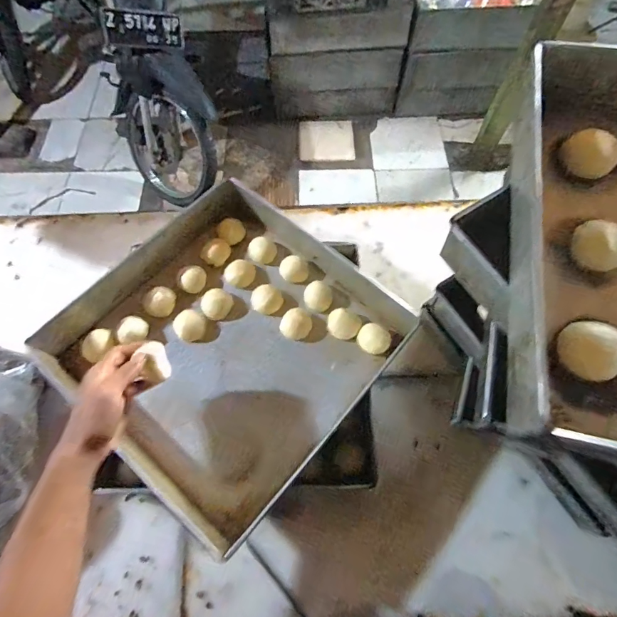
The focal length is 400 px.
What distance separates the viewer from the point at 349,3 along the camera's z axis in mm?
1752

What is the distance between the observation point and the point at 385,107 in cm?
216.2

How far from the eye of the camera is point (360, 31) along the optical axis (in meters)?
1.878

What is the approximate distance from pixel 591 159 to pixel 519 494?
1.620 feet

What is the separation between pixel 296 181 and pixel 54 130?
1385 mm

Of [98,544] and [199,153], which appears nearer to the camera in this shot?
[98,544]

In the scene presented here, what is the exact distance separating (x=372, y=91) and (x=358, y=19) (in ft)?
1.165

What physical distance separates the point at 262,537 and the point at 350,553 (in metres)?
0.133

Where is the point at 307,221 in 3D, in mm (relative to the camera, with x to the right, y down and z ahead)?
(-2, -181, 823)

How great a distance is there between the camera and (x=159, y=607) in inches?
21.94

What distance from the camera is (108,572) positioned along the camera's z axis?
575 mm

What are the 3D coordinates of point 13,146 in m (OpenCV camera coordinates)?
(-1.565, -0.861, 2.109)

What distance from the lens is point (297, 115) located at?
85.13 inches

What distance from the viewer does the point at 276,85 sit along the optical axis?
2.072 m

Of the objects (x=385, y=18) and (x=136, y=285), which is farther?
(x=385, y=18)

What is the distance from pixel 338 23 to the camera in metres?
1.840

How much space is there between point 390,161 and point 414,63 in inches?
19.01

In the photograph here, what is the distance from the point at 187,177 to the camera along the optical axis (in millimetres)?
1876

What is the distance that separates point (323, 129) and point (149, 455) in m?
2.013

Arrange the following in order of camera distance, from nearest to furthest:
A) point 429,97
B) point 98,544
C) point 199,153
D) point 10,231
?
point 98,544 < point 10,231 < point 199,153 < point 429,97

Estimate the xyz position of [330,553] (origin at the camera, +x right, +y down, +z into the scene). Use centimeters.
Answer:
(3.2, 36.7, 59.3)

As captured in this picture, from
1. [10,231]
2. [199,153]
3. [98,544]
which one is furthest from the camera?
[199,153]

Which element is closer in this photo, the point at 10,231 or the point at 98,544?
the point at 98,544
